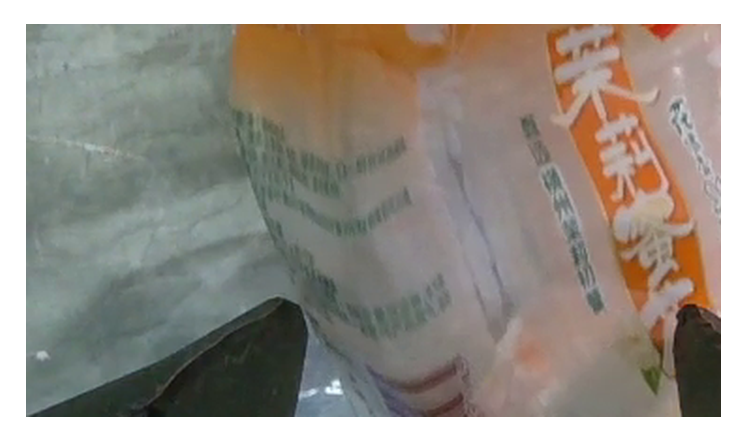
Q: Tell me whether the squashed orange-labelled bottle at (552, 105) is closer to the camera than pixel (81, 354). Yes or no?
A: yes
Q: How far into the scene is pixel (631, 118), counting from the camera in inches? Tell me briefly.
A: I'd estimate 5.5in.
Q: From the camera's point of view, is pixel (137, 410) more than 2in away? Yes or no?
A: yes
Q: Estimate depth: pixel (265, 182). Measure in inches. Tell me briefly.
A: That's 5.0in.
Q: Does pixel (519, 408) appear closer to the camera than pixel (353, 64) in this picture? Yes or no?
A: no
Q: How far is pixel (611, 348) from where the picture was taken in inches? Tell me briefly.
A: About 5.5in.
